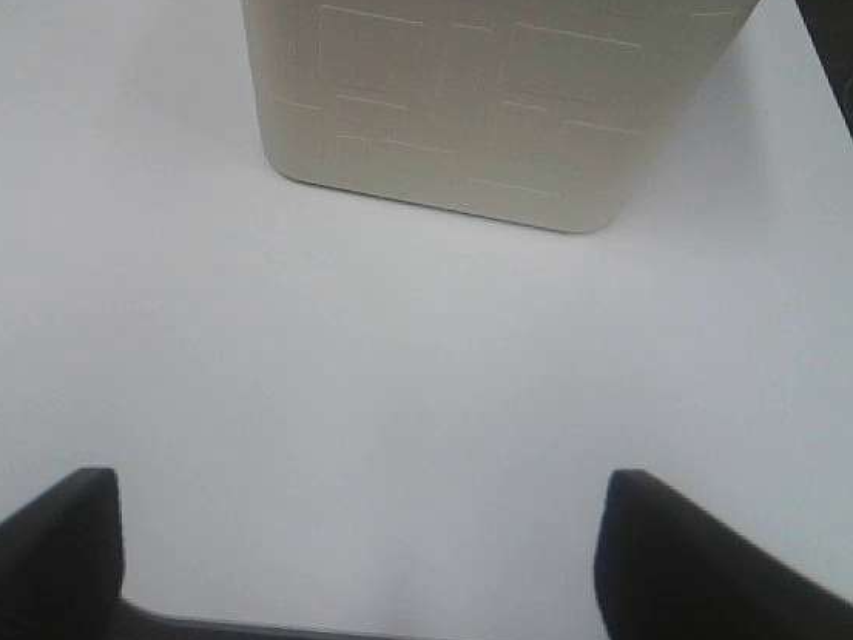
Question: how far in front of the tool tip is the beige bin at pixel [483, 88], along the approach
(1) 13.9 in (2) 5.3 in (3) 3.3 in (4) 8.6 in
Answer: (4)

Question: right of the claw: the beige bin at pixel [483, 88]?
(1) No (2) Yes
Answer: (2)

